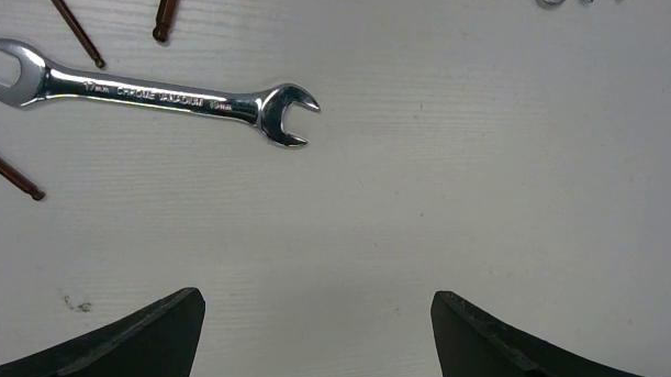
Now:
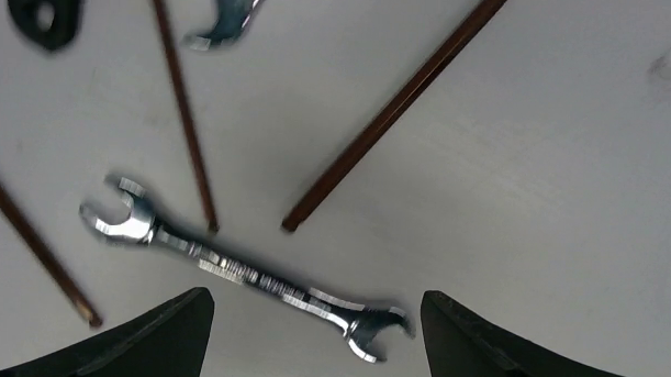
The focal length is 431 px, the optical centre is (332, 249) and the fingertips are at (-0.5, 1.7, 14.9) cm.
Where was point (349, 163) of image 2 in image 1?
out of view
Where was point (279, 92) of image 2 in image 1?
out of view
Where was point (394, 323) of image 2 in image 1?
[295, 101]
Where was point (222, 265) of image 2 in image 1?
[119, 93]
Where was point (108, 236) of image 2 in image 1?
[12, 100]
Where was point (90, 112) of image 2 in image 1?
out of view
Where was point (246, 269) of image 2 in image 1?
[142, 91]
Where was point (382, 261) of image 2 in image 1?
[256, 42]
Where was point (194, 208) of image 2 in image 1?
[74, 48]
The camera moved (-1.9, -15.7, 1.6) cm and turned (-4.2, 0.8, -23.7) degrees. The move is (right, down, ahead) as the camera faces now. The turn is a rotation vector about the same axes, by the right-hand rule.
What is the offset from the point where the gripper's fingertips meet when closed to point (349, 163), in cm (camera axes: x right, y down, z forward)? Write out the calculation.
Match in image 1: out of view, so can't triangulate
Depth: about 20.4 cm
Right of the camera = (x - centre x) * depth / focal length = (349 - 332) * 20.4 / 431 = 0.8 cm
Down from the camera = (y - centre y) * depth / focal length = (163 - 249) * 20.4 / 431 = -4.1 cm
From the fingertips = (right, down, depth) - fingertips = (0.8, -4.1, 20.4) - (-0.5, 1.7, 14.9) = (1.3, -5.8, 5.5) cm
Would the fingertips close on that exact spot? no
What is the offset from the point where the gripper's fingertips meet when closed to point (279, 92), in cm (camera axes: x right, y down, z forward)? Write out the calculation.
Match in image 1: out of view, so can't triangulate
Depth: about 19.0 cm
Right of the camera = (x - centre x) * depth / focal length = (279 - 332) * 19.0 / 431 = -2.3 cm
Down from the camera = (y - centre y) * depth / focal length = (92 - 249) * 19.0 / 431 = -6.9 cm
From the fingertips = (right, down, depth) - fingertips = (-2.3, -6.9, 19.0) - (-0.5, 1.7, 14.9) = (-1.8, -8.6, 4.1) cm
Would the fingertips close on that exact spot? no
